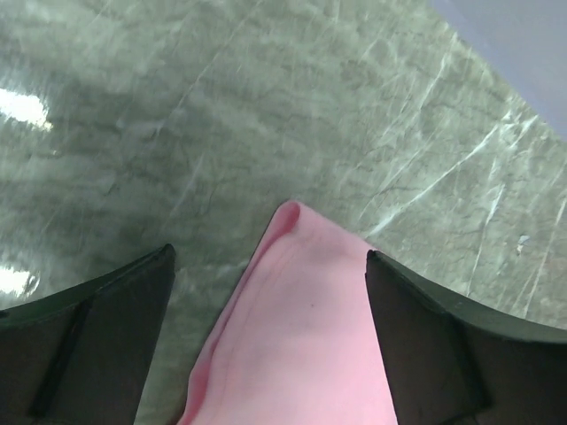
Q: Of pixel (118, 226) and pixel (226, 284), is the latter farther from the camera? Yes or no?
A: Yes.
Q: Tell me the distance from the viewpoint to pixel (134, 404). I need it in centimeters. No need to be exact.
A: Somewhere near 11 cm.
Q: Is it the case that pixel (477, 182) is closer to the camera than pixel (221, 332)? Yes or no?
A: No.
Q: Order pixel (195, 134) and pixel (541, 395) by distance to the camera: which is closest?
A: Pretty sure it's pixel (541, 395).
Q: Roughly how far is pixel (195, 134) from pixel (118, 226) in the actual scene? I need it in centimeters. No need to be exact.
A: They're about 5 cm apart.
